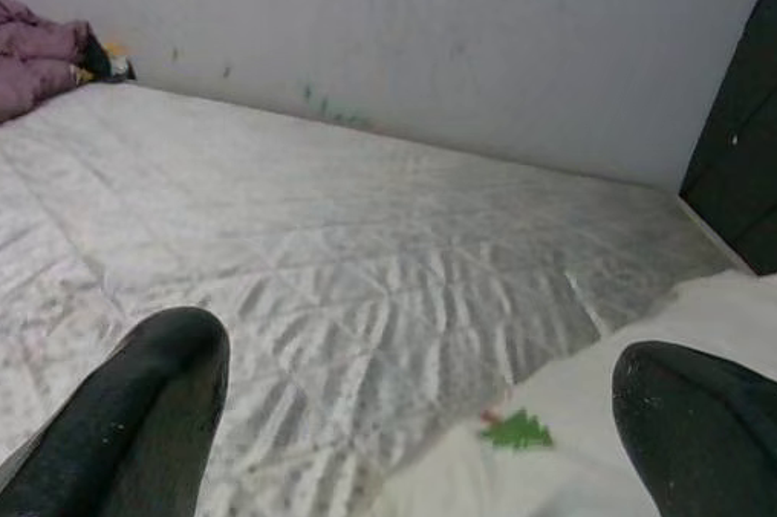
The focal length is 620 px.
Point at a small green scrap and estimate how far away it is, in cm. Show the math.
Location: (514, 433)
Edges: (480, 435), (546, 426)
Size in the image = √((546 - 480)² + (435 - 426)²) = 67 px
Physical size ≈ 3.8 cm
Distance = focal length · physical size / size in the image = 620 · 3.8 / 67 = 35.2 cm
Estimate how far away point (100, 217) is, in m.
0.778
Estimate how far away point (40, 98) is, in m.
1.141
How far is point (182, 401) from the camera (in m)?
0.081
